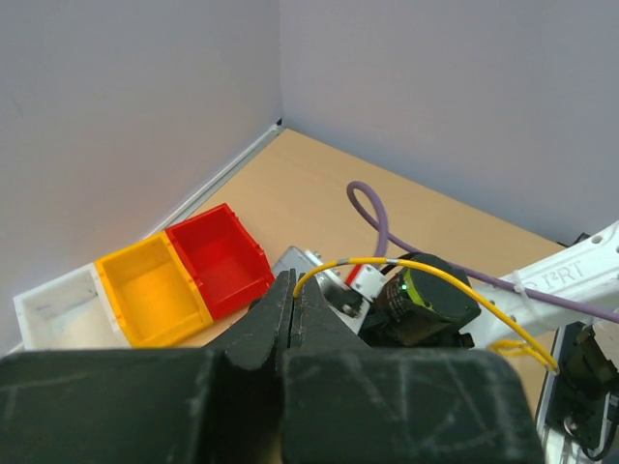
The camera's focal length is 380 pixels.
Input: How far off is pixel [76, 275] from pixel [105, 133]?
(1) 48.0 cm
(2) 22.9 cm
(3) 101.0 cm
(4) 10.9 cm
Output: (2)
Input: How far off is pixel [278, 250] from pixel [304, 225]?
(1) 8.1 cm
(2) 5.0 cm
Output: (1)
Input: How far off is pixel [214, 97] from pixel [140, 185]?
(1) 21.9 cm
(2) 12.4 cm
Output: (1)
Input: I want to know how far pixel [76, 275] is from the camera.
(1) 42.1 cm
(2) 60.0 cm
Output: (2)
Input: More than 56 cm between the camera and pixel [297, 219]?
(1) Yes
(2) No
Output: (1)
Input: What depth would a depth sensor at the camera report for pixel [278, 250]?
(1) 42.7 cm
(2) 73.9 cm
(3) 14.3 cm
(4) 24.7 cm
Output: (2)
Input: checking depth order, pixel [304, 225] or pixel [140, 185] nearer the camera?
(1) pixel [304, 225]
(2) pixel [140, 185]
Output: (2)
